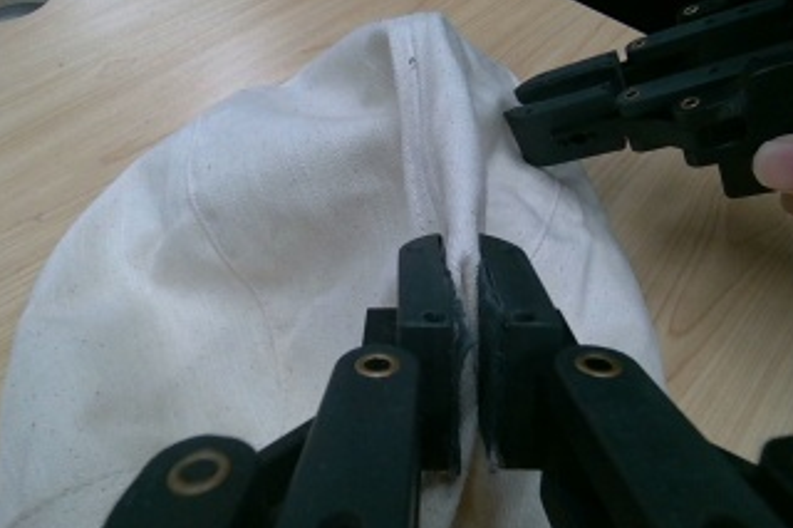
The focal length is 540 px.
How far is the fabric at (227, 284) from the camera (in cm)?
18.1
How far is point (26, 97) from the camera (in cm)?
25.6
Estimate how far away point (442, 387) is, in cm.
8.0
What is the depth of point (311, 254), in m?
0.165
